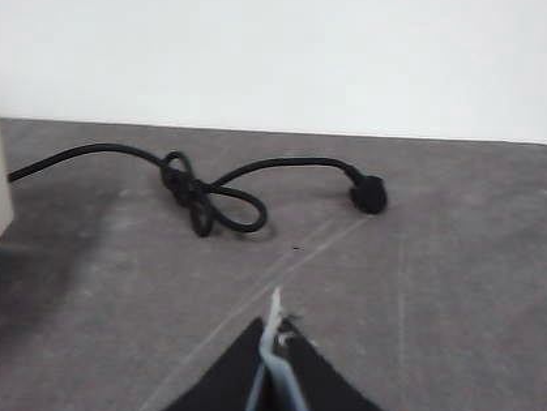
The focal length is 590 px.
camera range to pixel x=334, y=342:
40.3 cm
camera depth of pixel x=127, y=298:
43.4 cm
depth of pixel x=441, y=78:
72.5 cm
